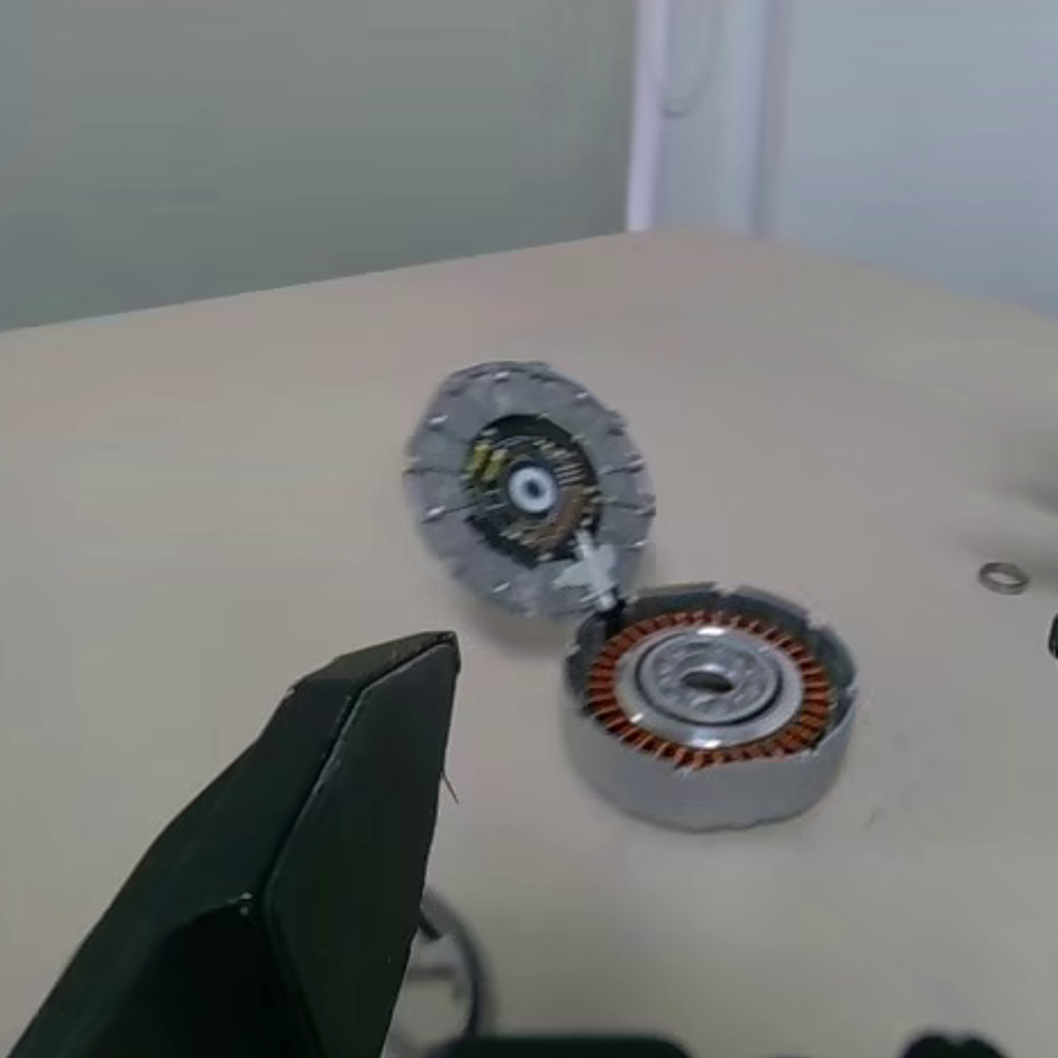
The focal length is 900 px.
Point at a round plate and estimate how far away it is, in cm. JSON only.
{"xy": [523, 471], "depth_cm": 28.5}
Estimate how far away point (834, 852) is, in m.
0.239
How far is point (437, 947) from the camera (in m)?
0.198
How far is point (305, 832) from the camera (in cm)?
6.4
